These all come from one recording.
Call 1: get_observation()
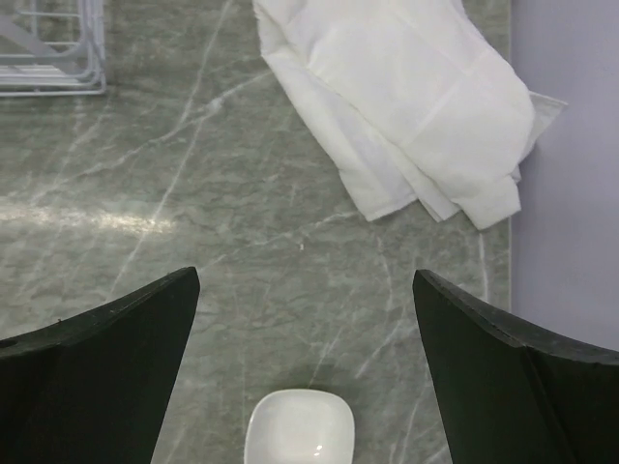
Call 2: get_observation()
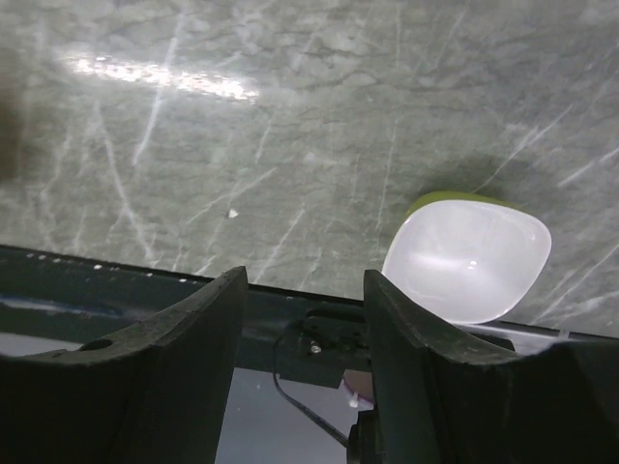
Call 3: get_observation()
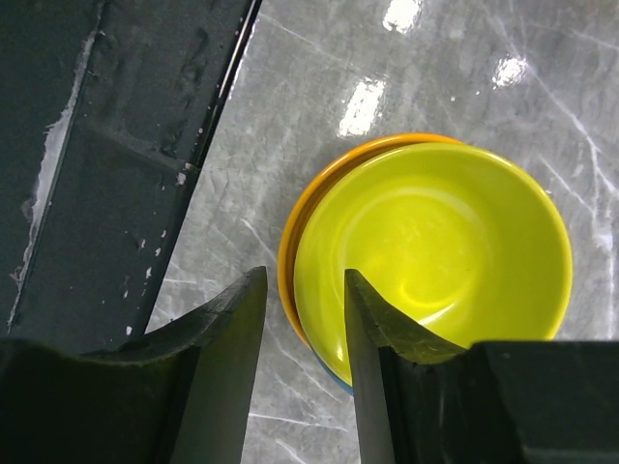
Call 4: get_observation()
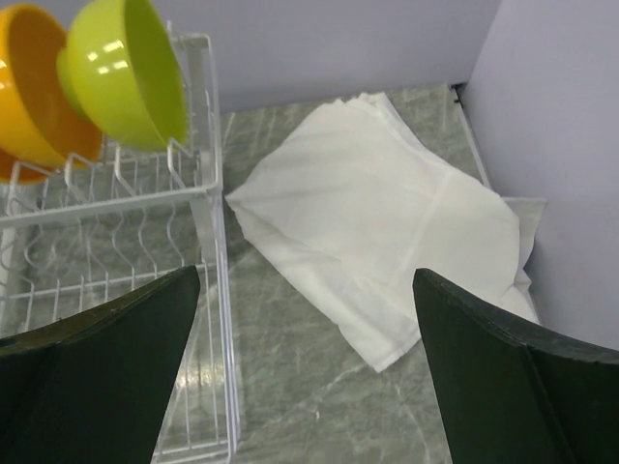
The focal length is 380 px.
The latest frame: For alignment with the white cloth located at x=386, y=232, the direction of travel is right.
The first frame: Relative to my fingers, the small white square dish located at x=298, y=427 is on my left.
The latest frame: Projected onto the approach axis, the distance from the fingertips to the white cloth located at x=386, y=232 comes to 8.3 in.
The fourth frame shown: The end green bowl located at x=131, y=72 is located 6.8 in from the end effector's fingertips.
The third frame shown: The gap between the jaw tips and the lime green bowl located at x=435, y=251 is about 3.3 in.
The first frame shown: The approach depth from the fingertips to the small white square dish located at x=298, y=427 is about 0.5 in.
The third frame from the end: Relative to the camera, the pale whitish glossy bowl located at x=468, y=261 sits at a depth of 11.8 in.
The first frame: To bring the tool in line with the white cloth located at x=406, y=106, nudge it right.
